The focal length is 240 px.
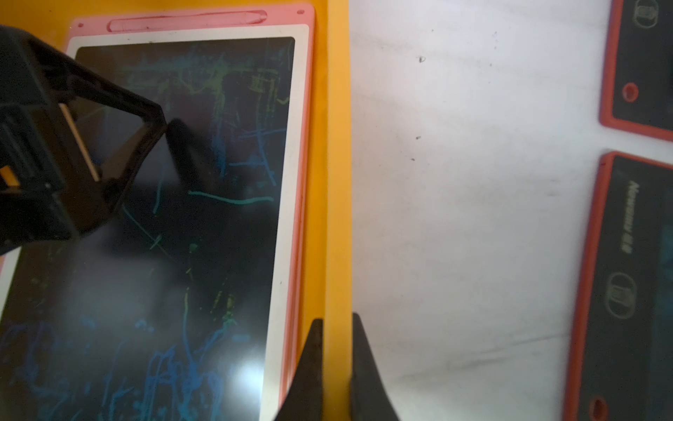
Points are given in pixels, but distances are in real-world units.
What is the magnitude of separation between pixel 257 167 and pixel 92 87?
7.2 cm

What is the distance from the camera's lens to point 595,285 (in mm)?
120

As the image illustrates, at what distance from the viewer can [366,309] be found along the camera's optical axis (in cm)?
13.0

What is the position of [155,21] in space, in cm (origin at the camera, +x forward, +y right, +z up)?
(15.9, -11.7, 11.3)

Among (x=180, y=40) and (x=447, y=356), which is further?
(x=180, y=40)

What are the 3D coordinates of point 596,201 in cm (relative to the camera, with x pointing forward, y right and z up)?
(12.8, 14.6, 0.0)

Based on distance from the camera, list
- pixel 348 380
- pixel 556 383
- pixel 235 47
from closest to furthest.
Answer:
pixel 348 380 → pixel 556 383 → pixel 235 47

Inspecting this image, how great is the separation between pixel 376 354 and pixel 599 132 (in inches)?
6.78

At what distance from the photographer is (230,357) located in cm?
12.1

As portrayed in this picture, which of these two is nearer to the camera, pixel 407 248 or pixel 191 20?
pixel 407 248

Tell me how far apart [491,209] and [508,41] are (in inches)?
4.07

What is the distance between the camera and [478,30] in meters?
0.153

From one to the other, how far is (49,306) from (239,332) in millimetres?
110

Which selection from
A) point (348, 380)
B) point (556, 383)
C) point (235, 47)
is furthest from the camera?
point (235, 47)

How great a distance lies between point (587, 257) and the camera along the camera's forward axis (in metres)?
0.123

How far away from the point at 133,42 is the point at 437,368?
262 mm

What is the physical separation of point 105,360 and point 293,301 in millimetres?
104

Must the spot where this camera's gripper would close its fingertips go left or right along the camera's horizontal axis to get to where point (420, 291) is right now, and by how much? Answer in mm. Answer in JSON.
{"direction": "right", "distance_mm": 50}

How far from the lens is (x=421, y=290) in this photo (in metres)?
0.129

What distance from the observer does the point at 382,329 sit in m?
0.128

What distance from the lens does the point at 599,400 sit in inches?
4.40

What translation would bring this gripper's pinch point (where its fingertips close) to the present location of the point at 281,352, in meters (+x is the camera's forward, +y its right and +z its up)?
(0.024, -0.025, -0.020)

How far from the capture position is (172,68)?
0.152 metres

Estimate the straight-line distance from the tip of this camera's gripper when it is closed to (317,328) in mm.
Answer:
14

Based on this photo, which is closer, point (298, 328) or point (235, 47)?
point (298, 328)

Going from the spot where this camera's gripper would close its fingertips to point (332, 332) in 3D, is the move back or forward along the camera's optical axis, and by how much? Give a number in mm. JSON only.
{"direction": "back", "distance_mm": 27}

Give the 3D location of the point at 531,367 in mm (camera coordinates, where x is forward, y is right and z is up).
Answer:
(118, 102, -77)
